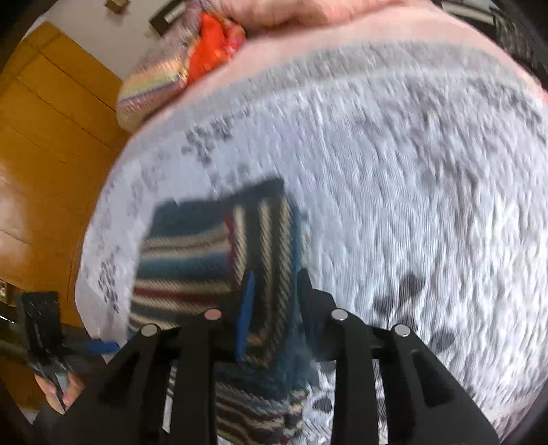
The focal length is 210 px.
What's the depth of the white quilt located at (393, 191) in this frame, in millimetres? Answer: 186 mm
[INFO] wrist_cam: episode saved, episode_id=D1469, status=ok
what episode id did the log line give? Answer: The episode id in the log is D1469.
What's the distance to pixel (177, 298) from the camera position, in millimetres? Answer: 191 mm
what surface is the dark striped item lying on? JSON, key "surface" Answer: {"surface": "white patterned quilt"}
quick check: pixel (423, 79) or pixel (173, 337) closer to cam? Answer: pixel (173, 337)
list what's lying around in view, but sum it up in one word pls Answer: Fabrics
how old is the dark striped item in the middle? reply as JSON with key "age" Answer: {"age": "can't tell from the photo"}
